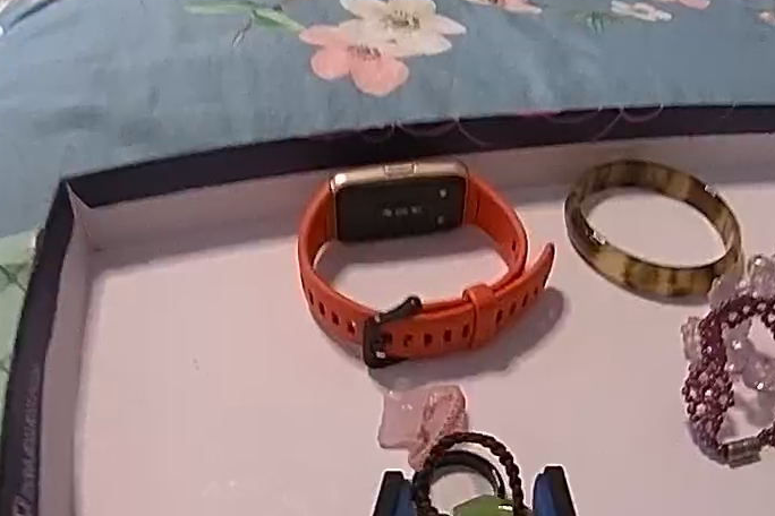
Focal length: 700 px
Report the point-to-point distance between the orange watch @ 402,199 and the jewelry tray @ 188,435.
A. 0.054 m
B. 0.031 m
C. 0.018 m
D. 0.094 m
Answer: D
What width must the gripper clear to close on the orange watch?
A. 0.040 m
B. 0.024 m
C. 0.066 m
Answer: C
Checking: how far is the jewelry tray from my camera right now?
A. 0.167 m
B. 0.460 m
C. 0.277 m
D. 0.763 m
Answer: A
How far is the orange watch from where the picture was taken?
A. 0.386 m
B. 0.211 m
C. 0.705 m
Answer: B
